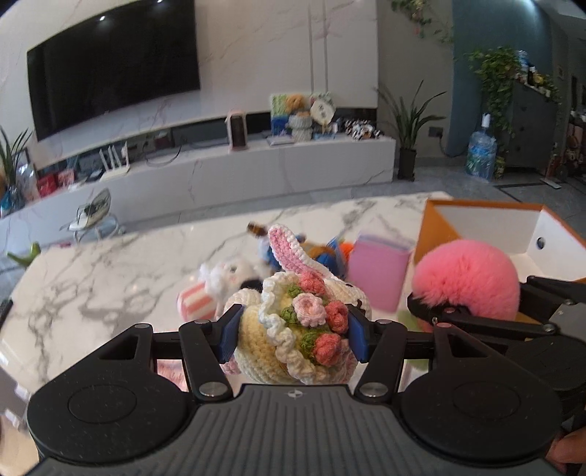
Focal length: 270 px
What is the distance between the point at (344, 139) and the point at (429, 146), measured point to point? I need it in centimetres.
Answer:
93.9
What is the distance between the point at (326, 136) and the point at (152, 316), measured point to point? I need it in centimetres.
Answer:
154.2
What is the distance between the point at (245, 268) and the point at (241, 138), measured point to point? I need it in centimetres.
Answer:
124.6
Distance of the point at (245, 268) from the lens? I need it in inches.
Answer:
13.6
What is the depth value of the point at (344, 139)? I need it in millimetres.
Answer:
1627
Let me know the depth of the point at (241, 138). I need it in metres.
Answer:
1.404
